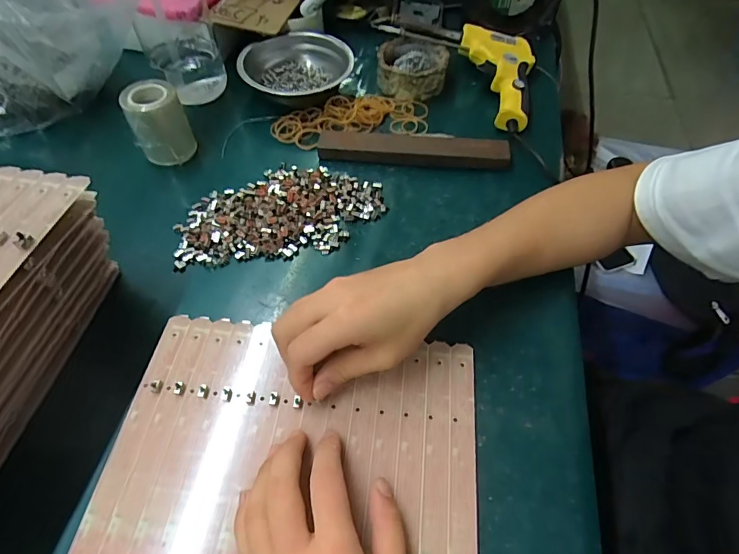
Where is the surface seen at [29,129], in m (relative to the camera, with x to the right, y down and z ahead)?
(-0.383, -0.166, 0.496)

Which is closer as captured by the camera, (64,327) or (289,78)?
(64,327)

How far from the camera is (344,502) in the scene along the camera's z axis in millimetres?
238

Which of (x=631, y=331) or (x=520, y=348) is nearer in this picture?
(x=520, y=348)

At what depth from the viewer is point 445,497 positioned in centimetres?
27.2

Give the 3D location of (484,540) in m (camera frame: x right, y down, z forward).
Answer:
(0.071, 0.162, 0.262)

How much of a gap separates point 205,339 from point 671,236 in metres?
0.368

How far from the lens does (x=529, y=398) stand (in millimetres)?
313

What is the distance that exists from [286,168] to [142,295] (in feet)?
0.602

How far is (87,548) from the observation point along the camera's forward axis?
0.257 m

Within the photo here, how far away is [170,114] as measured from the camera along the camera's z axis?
1.396 ft

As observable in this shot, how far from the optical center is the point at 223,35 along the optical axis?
529mm

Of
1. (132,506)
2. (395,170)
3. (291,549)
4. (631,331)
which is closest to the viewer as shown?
(291,549)

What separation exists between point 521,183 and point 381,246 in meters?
0.163

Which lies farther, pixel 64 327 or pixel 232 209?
pixel 232 209

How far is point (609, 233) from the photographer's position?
0.354 metres

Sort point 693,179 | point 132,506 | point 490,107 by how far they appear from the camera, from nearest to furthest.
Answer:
point 132,506 → point 693,179 → point 490,107

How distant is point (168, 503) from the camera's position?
27.0 cm

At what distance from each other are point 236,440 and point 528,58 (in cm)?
52.6

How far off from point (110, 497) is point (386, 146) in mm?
374

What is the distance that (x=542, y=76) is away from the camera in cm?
54.6

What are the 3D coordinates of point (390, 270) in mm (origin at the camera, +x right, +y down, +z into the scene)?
(15, -5, 295)

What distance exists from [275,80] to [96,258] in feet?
1.019
